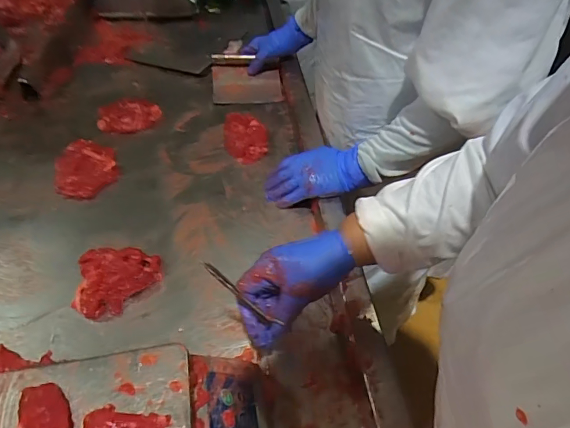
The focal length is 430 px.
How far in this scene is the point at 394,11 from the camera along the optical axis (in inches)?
21.57

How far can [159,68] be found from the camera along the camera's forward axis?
3.124 feet

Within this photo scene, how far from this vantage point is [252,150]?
0.77m

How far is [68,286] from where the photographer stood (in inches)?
24.43

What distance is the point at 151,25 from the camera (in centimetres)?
105.7

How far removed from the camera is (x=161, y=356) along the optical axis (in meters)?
0.42

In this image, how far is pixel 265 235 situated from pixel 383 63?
0.31m

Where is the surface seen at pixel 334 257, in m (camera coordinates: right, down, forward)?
(0.052, 0.046, 0.452)

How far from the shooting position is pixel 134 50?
0.99 m

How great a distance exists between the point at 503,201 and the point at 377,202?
0.591ft

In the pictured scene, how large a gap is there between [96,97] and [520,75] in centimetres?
78.7

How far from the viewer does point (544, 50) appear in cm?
48.0

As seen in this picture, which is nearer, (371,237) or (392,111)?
(371,237)

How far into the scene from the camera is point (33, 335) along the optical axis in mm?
576

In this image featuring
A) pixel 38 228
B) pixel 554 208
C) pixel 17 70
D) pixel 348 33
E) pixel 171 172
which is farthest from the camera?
pixel 17 70

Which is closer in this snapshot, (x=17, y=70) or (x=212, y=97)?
(x=212, y=97)

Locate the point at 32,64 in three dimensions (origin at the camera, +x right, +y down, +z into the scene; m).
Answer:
(-0.586, -0.347, 1.001)

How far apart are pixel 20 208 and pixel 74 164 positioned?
112mm

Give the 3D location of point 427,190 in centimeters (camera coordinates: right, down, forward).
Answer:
(14.4, -2.4, 43.6)

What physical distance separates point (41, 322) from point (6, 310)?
59 millimetres

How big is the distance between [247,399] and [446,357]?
0.25 m

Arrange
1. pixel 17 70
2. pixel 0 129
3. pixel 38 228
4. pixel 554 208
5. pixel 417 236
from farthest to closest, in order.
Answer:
pixel 17 70 > pixel 0 129 > pixel 38 228 > pixel 417 236 > pixel 554 208

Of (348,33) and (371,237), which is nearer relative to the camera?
(371,237)
